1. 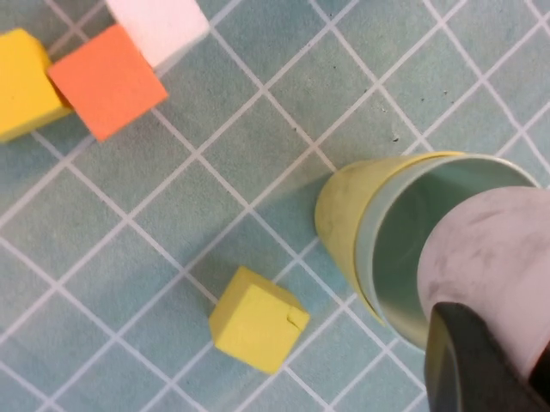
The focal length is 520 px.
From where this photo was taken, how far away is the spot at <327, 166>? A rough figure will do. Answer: I'd say 28 centimeters.
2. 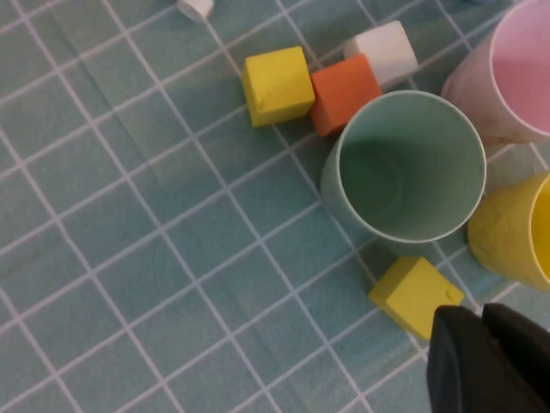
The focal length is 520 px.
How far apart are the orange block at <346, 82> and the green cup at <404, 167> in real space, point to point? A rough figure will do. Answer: My estimate is 7 centimeters.
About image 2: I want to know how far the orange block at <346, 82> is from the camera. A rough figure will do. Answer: The camera is 31 centimeters from the orange block at <346, 82>.
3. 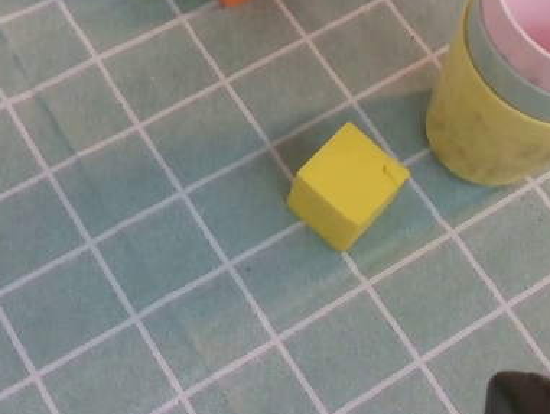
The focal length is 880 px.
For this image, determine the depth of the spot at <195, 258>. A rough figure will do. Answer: About 38 centimeters.
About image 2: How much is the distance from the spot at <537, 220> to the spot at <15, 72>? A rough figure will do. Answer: Just about 33 centimeters.
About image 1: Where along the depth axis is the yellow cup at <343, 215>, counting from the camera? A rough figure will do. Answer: It's about 22 centimeters away.
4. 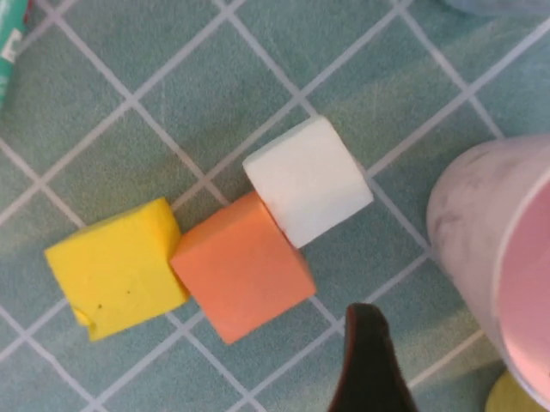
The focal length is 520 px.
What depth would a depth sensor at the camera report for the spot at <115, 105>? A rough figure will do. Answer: 19 centimeters.
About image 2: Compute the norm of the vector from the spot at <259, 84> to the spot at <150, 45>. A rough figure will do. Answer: My estimate is 8 centimeters.
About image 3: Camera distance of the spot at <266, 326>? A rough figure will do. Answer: It's about 38 centimeters away.
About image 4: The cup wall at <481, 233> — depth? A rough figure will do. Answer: It's about 14 centimeters away.
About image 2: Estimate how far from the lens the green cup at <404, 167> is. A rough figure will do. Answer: Close to 33 centimeters.
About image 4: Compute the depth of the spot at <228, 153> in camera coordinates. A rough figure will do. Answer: It's 20 centimeters away.
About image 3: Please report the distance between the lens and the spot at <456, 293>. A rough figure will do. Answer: Around 39 centimeters.
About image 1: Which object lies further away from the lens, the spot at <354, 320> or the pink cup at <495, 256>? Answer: The spot at <354, 320>.
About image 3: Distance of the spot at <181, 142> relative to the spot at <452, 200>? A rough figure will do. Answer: The distance is about 13 centimeters.
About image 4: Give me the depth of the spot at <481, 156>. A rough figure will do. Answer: Roughly 17 centimeters from the viewpoint.
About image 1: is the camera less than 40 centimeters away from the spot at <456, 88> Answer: yes
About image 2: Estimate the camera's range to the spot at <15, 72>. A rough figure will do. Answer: Close to 32 centimeters.
